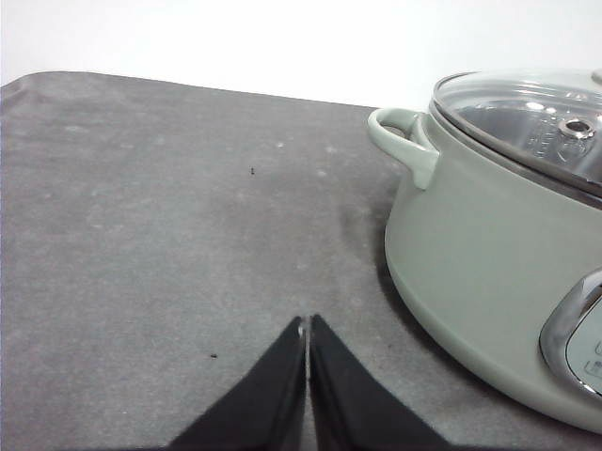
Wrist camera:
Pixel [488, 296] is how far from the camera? 0.220 m
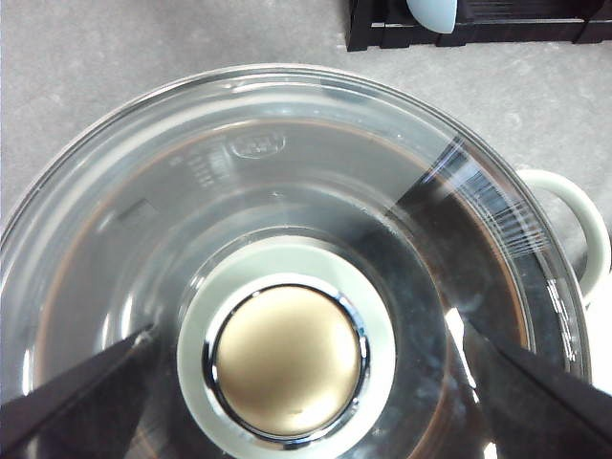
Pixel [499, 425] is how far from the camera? 0.101 m
